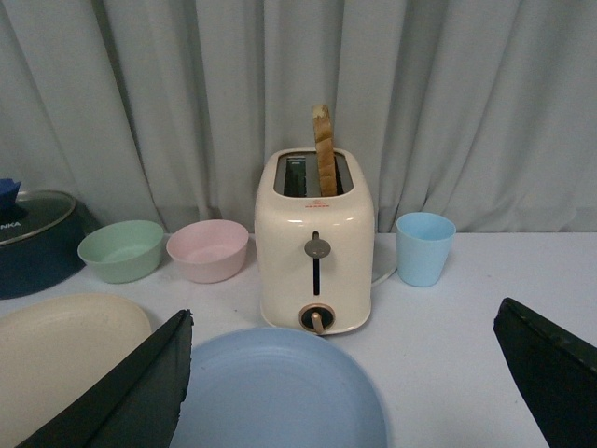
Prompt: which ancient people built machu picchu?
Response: the inca built machu picchu in the 15th century.

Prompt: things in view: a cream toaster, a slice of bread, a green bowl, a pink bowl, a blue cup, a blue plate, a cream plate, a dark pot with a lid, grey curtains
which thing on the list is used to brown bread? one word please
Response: toaster

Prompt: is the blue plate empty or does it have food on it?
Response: it's empty

Prompt: Say the depth of the blue plate at (281, 393). (Unit: inches) Return JSON.
Response: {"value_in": 14.4}

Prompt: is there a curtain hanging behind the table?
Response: yes, a grey one

